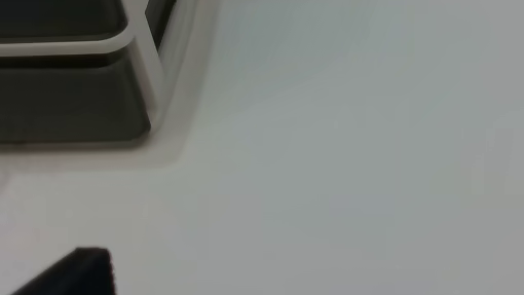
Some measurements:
the bottom drawer at pixel column 63, row 99 horizontal offset from tool tip: 18.4 centimetres to the left
tool tip to the bottom drawer at pixel column 63, row 99 along axis: 32.7 centimetres
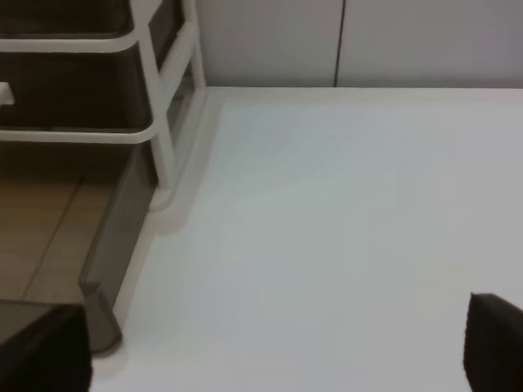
the bottom drawer at pixel column 75, row 200 horizontal offset from tool tip: 18.0 centimetres to the left
tool tip to the bottom drawer at pixel column 75, row 200 along axis: 36.8 centimetres
